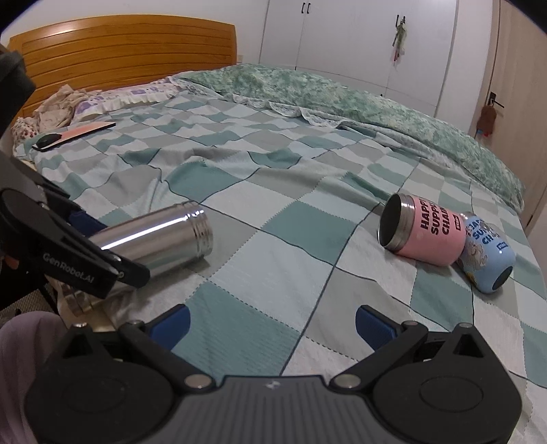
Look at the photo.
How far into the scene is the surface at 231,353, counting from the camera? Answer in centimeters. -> 17.9 cm
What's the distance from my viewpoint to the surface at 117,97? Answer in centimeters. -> 82.8 cm
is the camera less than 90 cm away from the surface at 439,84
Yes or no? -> No
